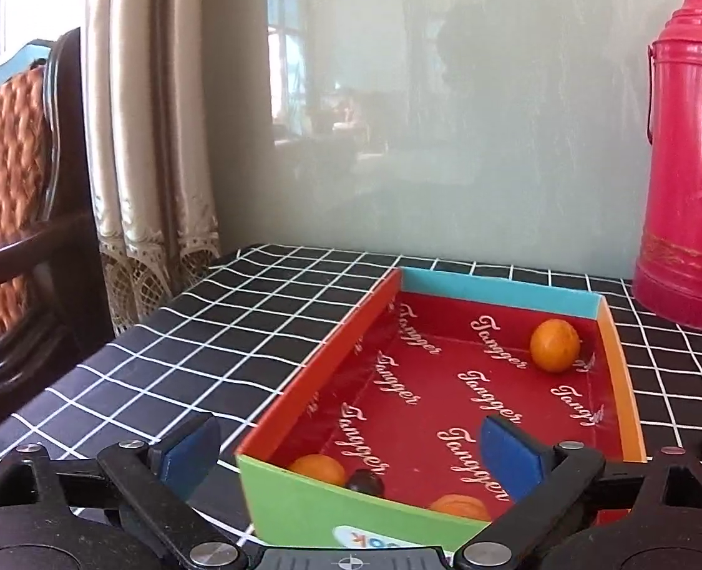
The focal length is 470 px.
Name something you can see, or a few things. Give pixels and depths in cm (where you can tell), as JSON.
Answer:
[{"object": "box", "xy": [289, 491], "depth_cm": 16.4}, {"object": "orange fruit", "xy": [556, 345], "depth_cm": 30.7}, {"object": "small dark fruit", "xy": [365, 482]}]

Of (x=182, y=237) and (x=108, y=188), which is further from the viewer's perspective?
(x=182, y=237)

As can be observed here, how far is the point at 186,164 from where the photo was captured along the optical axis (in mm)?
583

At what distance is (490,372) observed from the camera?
0.32 meters

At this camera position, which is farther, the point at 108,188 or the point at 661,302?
the point at 108,188

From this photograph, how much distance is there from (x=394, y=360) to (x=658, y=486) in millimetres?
274

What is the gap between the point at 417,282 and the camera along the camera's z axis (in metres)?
0.37

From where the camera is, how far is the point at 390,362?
1.115 feet

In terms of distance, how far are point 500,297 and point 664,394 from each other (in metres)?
0.15

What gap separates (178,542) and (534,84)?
0.57 metres

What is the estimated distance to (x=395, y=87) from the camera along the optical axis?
55.0cm

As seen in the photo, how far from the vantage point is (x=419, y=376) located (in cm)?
32.3

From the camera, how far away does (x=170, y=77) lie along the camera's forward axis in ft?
1.77

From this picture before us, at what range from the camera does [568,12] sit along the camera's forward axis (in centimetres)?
44.1

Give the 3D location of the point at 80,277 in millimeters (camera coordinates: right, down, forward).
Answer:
(-420, -15, 637)

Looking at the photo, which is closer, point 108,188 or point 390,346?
point 390,346

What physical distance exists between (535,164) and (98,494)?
552mm

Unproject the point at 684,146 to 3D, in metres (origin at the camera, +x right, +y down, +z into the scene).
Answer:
(0.312, -0.134, 0.341)
